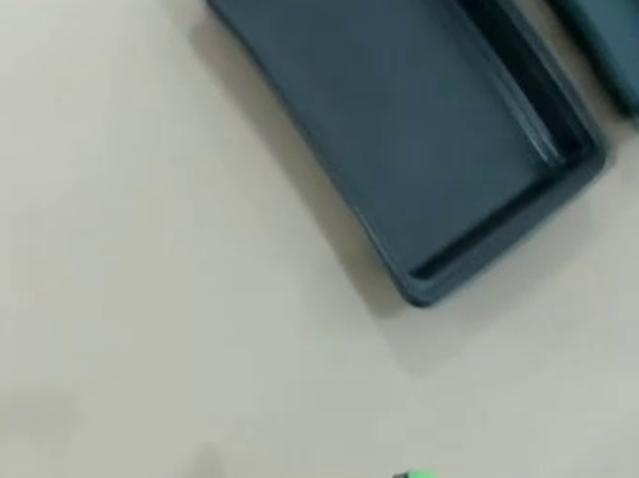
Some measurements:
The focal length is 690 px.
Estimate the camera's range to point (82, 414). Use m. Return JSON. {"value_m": 0.261}
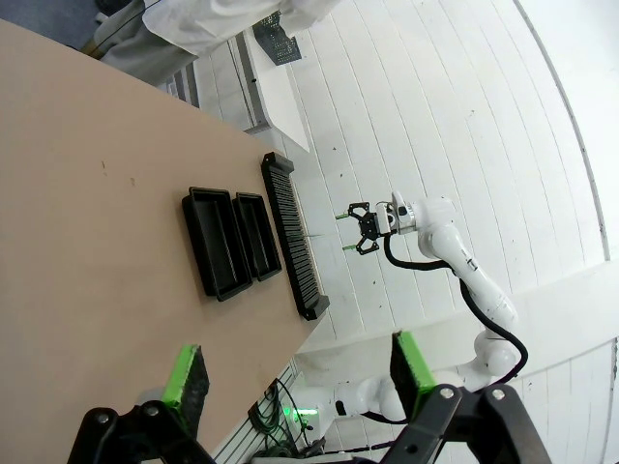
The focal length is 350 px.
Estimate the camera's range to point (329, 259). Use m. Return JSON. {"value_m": 2.167}
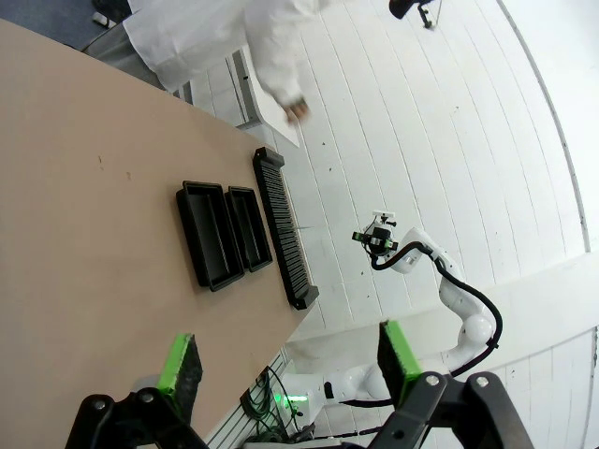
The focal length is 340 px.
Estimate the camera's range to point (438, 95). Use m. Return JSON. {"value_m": 1.969}
